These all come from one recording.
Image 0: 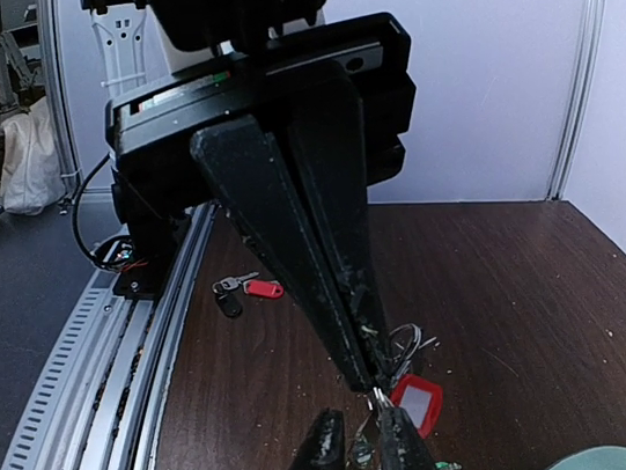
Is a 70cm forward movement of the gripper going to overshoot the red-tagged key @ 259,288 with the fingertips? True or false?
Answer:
true
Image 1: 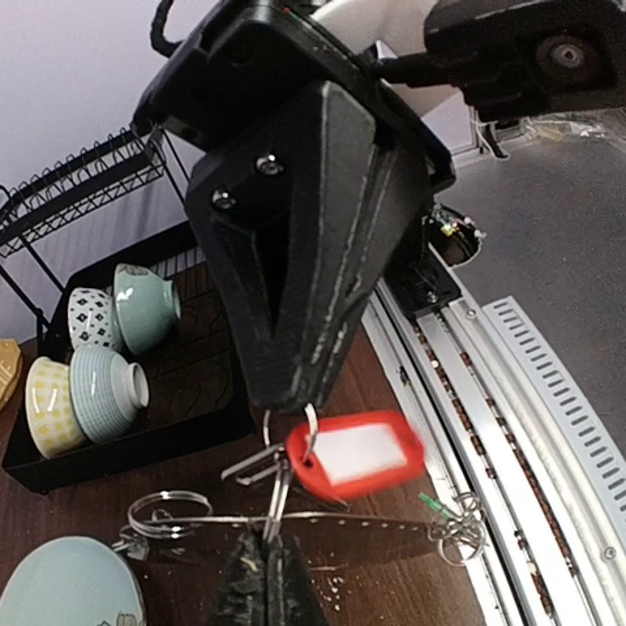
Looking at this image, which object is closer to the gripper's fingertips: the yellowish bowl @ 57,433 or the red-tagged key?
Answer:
the red-tagged key
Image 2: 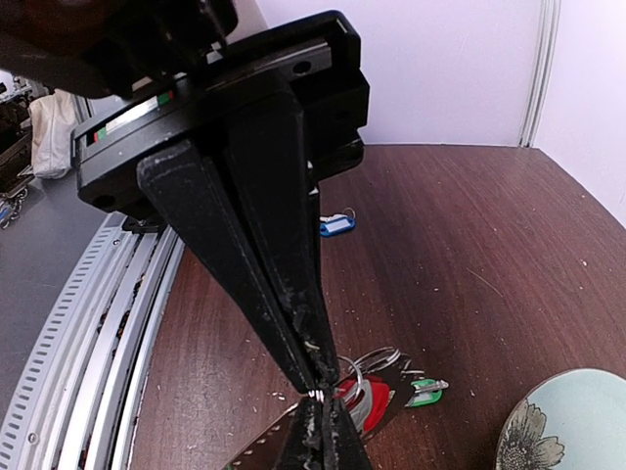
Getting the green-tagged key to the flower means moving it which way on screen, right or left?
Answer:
right
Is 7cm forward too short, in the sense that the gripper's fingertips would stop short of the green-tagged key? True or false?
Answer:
true
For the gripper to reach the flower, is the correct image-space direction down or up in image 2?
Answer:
down
